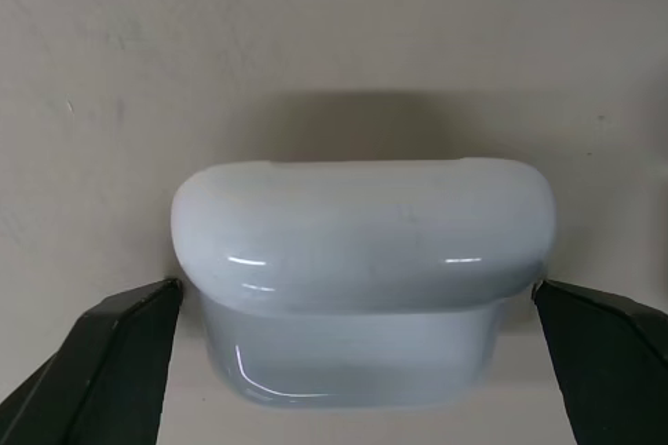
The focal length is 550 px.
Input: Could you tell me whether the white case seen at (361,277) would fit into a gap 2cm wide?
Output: No.
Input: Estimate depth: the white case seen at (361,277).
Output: About 7.4cm.
